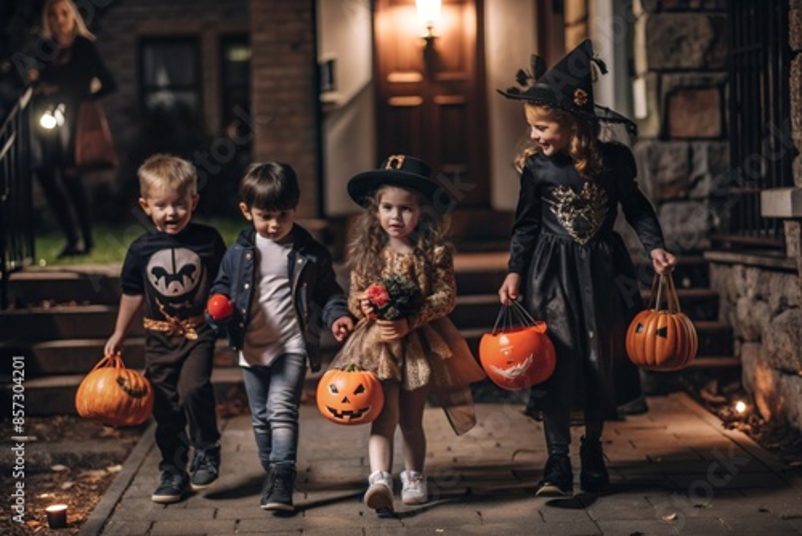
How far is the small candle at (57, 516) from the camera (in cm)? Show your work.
Endpoints: (56, 504), (56, 529)
Real size ≈ 11.0 cm
Size in pixels = 529 - 504 = 25 px
Focal length ≈ 1180 px
Depth = focal length × real size / size in pixels = 1180 × 11.0 / 25 = 519.2 cm
